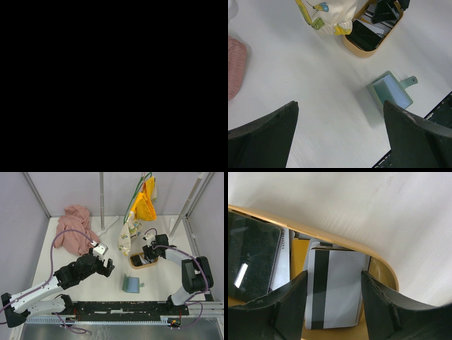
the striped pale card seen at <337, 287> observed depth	14.8cm
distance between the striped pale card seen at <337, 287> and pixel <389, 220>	8.7cm
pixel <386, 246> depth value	16.4cm
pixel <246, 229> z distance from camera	13.3cm
